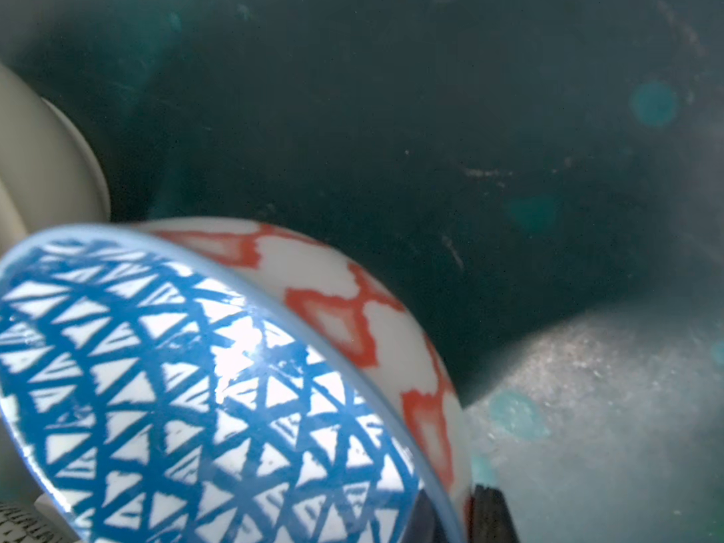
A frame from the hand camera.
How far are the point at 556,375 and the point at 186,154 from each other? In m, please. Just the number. 0.126
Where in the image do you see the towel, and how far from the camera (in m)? not found
